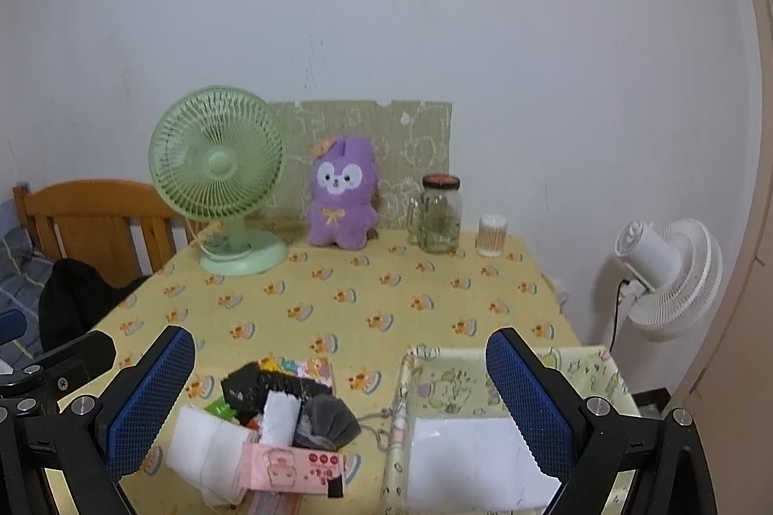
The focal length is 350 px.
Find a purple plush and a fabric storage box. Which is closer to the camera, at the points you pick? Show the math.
Purple plush: at (343, 177), depth ≈ 67.1 cm
Fabric storage box: at (442, 383), depth ≈ 28.0 cm
Comparison: 28.0 < 67.1
Answer: fabric storage box
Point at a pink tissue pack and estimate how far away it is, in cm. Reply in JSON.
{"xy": [267, 468], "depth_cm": 22.3}
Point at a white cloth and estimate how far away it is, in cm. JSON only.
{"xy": [467, 466], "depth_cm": 24.5}
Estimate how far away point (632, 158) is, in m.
0.604
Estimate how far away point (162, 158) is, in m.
0.471
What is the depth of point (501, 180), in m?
0.695
